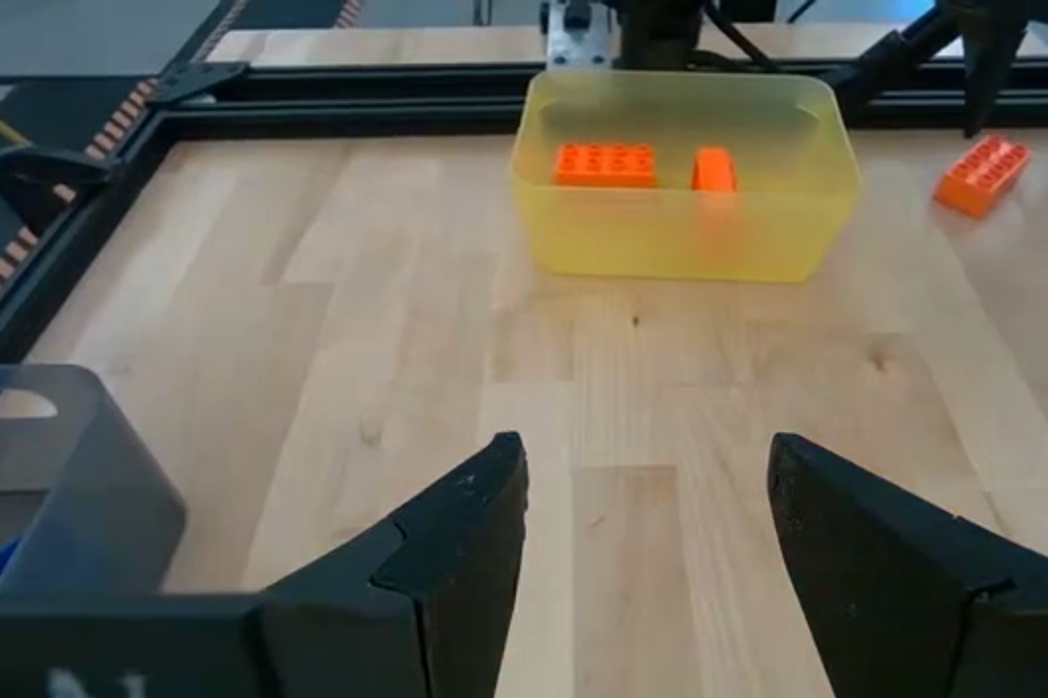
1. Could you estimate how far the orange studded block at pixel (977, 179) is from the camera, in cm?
Approx. 40.6 centimeters
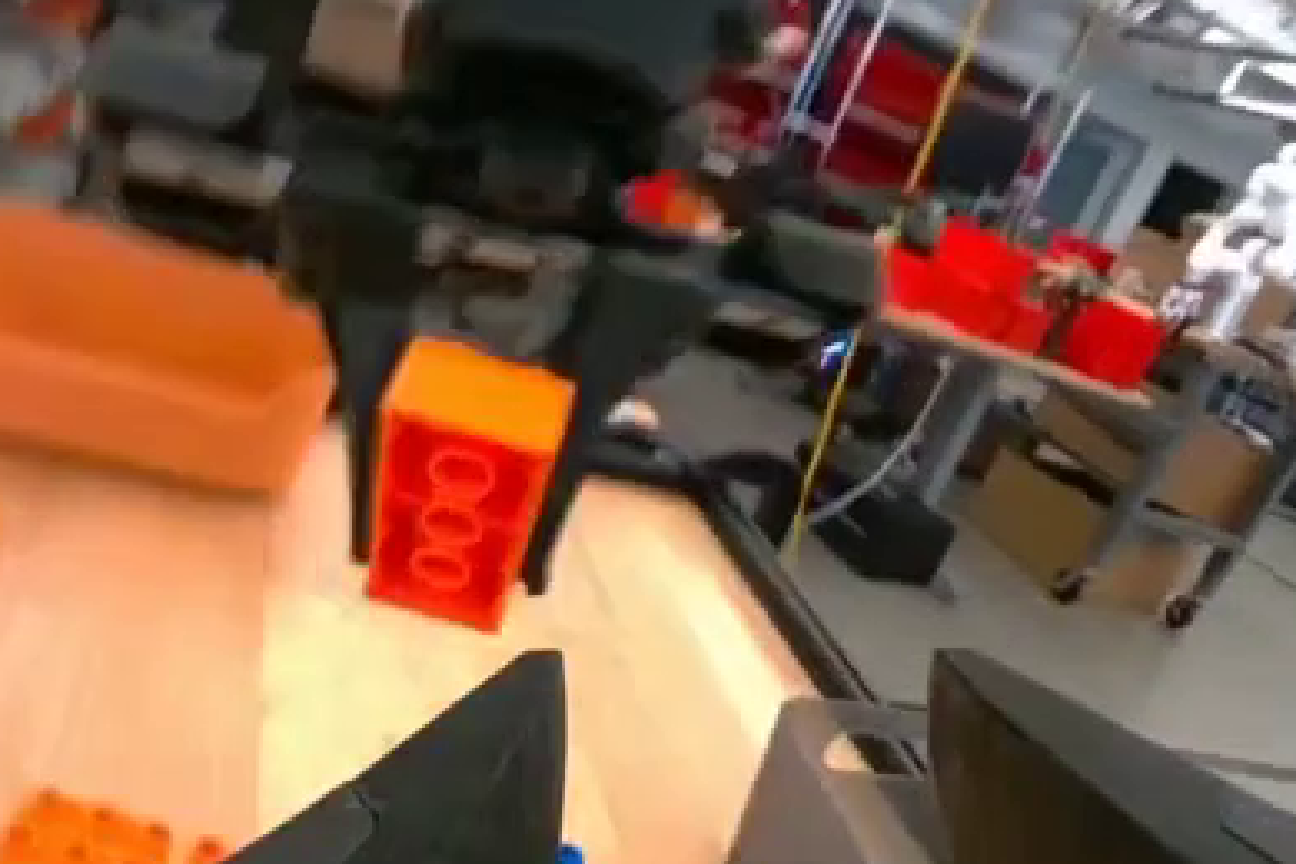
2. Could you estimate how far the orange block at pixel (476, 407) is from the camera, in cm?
Approx. 19.8 centimeters
